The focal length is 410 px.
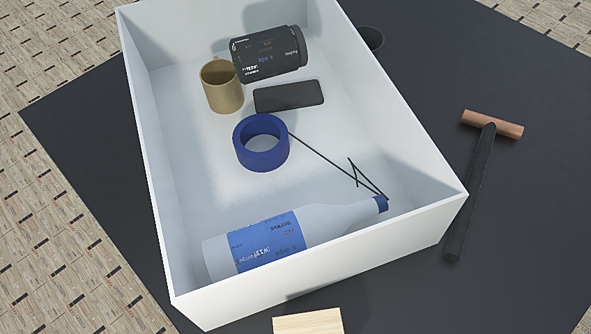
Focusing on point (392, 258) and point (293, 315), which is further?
point (392, 258)

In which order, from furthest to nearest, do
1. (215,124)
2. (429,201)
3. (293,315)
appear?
(215,124), (429,201), (293,315)

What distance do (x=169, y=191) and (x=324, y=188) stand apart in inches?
10.66

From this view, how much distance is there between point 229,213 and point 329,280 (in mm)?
215

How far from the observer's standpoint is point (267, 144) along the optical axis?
2.646 feet

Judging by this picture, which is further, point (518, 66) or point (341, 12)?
point (518, 66)

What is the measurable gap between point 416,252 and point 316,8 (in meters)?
0.549

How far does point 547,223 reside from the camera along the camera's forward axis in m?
0.694

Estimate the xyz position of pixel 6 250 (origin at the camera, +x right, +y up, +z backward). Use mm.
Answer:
(-1225, -353, -1738)

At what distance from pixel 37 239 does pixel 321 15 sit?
159.8 cm

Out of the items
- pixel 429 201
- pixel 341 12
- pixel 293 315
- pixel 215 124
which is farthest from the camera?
pixel 215 124

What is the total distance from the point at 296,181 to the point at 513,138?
0.422 metres

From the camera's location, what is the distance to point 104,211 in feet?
2.453

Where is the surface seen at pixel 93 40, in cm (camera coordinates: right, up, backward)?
(-120.2, 75.8, -244.2)

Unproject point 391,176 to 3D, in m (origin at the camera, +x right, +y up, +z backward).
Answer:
(0.176, -0.017, -0.754)

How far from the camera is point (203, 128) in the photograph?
0.836 metres

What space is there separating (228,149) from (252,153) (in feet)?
0.282

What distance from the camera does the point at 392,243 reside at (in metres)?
0.594

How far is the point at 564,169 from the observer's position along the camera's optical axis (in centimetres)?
74.7

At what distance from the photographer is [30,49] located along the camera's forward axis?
7.950 ft

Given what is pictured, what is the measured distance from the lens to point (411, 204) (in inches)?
28.41

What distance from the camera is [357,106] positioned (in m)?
0.827

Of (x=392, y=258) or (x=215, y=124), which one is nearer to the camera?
(x=392, y=258)
